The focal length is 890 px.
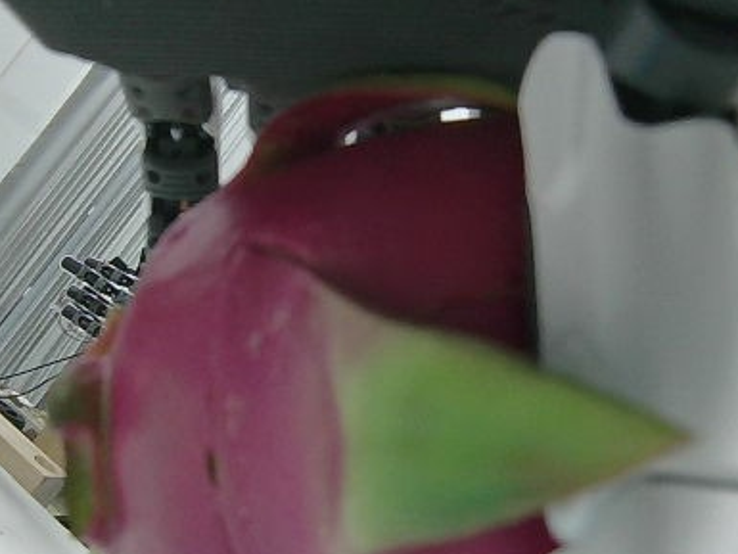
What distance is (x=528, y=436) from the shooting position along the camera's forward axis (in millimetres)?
72

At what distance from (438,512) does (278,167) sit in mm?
41

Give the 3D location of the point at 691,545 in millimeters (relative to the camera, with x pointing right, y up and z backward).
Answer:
(25, -21, -69)

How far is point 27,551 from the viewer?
906mm

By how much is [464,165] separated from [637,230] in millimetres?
22

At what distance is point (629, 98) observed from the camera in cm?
7.4

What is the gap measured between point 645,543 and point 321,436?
0.029m

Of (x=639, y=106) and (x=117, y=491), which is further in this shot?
(x=117, y=491)

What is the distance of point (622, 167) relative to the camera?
0.238 ft

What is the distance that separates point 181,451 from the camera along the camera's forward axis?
95mm

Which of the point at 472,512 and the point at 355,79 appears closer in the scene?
the point at 472,512

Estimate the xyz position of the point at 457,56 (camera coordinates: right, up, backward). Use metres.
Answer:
(0.009, 0.023, -0.093)

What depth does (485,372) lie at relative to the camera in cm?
7.5

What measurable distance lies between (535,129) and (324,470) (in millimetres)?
36

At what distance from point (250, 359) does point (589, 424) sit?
0.034 m

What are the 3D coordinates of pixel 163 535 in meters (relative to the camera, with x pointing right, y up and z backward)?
(-0.023, -0.029, -0.096)

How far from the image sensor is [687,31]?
0.070 m

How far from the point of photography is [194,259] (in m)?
0.096

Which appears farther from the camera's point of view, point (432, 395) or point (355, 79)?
point (355, 79)

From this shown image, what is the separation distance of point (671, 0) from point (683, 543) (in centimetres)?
4.2

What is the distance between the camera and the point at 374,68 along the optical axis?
0.096m
